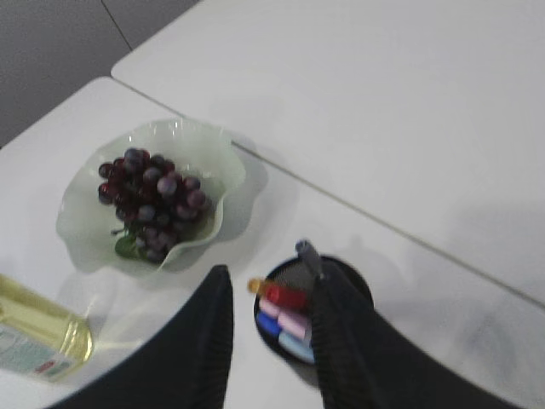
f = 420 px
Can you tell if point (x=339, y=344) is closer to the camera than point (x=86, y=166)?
Yes.
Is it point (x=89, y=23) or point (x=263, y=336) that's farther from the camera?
point (x=89, y=23)
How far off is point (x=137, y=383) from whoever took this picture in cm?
6.5
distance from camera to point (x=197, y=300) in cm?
9.5
